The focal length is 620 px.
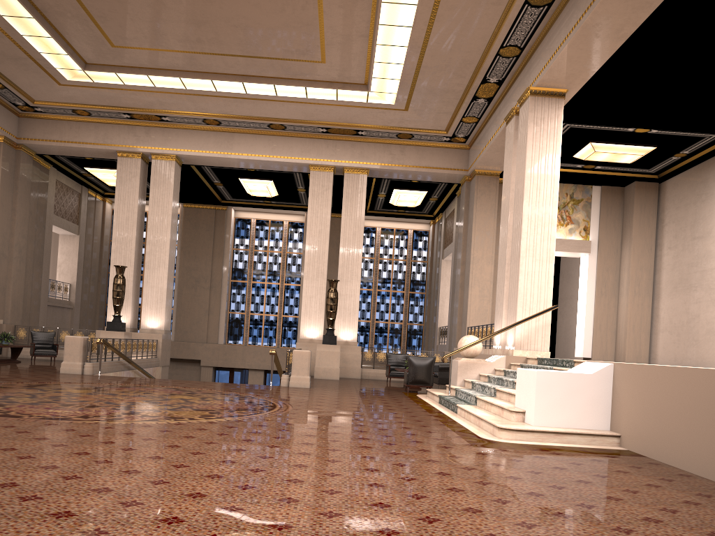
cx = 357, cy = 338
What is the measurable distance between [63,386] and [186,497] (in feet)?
25.2

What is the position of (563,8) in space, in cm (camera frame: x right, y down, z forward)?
(362, -582, 1083)

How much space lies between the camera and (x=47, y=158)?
20066 mm

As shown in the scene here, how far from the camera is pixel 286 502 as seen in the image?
374 centimetres

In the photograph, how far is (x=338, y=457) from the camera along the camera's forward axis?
5.33 meters

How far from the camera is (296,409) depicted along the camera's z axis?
352 inches

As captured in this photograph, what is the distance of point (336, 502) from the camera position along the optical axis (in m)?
3.80

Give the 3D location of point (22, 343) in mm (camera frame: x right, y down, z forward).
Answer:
(-10330, 137, 18980)

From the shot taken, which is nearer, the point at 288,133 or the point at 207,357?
the point at 288,133

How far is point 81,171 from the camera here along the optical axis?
71.0ft

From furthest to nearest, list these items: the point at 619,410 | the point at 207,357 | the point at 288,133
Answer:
the point at 207,357, the point at 288,133, the point at 619,410

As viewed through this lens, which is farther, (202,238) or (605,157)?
(202,238)

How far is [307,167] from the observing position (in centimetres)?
1893

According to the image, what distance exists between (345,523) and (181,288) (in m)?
23.1

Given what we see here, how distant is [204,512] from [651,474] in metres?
4.00

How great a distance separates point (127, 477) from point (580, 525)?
2.91 meters

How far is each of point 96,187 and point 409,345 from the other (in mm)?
13954

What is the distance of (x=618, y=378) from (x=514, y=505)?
3.86 m

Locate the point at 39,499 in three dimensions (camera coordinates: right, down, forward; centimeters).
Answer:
(-179, 91, 347)

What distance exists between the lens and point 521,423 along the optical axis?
24.6ft

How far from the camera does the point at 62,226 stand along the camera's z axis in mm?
21784

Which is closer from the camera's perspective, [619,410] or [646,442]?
[646,442]

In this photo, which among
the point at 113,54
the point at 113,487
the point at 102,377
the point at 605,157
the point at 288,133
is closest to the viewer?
the point at 113,487
